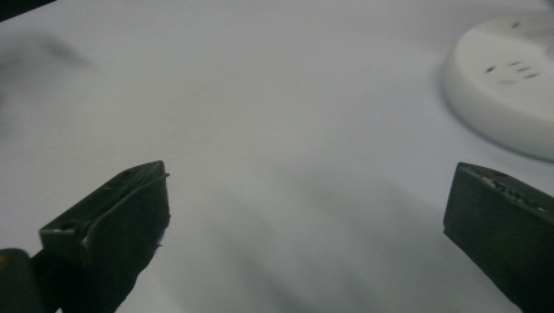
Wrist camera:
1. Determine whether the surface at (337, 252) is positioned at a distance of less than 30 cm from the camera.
Yep
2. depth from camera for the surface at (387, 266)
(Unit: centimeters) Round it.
About 13 cm
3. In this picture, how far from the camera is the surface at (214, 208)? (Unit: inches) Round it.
About 7 in
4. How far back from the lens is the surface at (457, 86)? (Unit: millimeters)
About 174 mm
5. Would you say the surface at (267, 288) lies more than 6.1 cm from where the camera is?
Yep
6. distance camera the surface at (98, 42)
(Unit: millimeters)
About 334 mm
